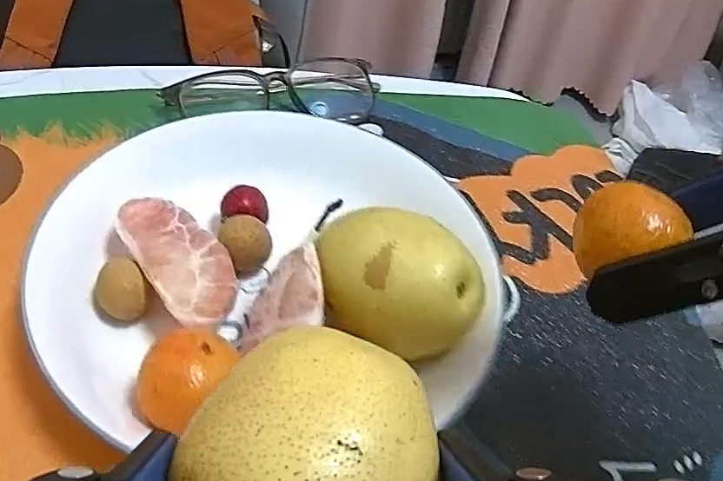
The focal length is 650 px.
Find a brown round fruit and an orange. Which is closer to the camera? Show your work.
Brown round fruit: pixel (122, 288), depth ≈ 26.9 cm
Orange: pixel (180, 371), depth ≈ 22.8 cm
Comparison: 22.8 < 26.9
Closer: orange
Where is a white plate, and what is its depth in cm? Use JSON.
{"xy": [305, 163], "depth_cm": 33.3}
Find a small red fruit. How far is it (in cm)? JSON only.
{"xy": [242, 202], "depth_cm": 30.5}
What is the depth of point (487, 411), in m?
0.277
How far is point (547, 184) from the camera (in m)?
0.383
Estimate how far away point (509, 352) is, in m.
0.299
